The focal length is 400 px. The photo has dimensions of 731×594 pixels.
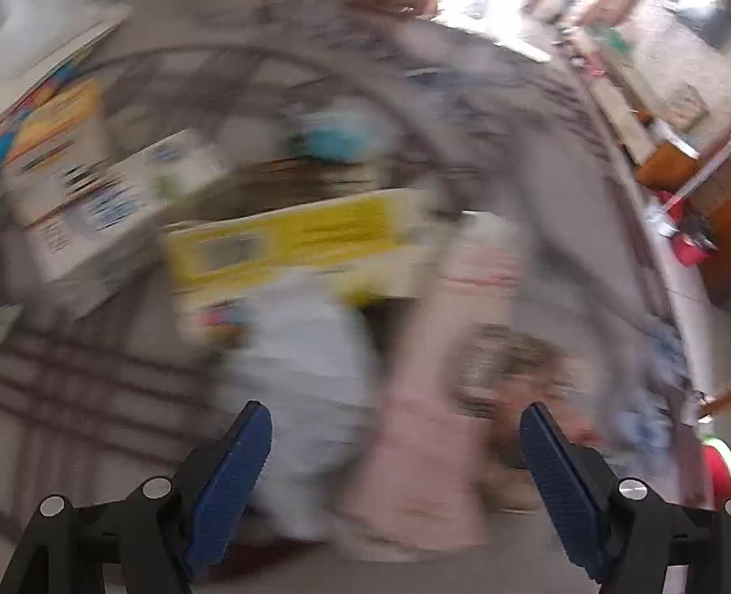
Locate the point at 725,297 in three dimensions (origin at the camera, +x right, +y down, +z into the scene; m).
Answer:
(2.043, -0.011, 1.592)

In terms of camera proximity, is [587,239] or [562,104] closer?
[587,239]

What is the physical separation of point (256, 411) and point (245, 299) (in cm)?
8.2

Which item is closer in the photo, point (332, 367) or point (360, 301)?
point (332, 367)

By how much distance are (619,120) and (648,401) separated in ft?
9.025

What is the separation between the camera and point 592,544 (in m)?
0.059

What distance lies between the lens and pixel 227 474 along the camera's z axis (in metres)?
0.083

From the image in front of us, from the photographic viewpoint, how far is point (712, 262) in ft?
5.442

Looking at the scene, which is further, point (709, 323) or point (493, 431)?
point (709, 323)

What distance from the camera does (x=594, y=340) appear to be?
255 millimetres

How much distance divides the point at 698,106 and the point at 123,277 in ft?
10.099

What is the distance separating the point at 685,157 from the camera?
1757mm

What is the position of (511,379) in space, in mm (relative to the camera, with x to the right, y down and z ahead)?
(64, 36, 166)

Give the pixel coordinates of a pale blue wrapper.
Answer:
(299, 383)

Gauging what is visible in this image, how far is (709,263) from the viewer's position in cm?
167.5

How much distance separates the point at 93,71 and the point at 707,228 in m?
2.560

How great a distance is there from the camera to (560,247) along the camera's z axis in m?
0.292

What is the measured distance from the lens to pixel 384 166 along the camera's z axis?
0.935 feet

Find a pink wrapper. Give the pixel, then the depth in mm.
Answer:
[429,454], 151 mm

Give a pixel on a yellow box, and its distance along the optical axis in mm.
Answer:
[299, 246], 189 mm
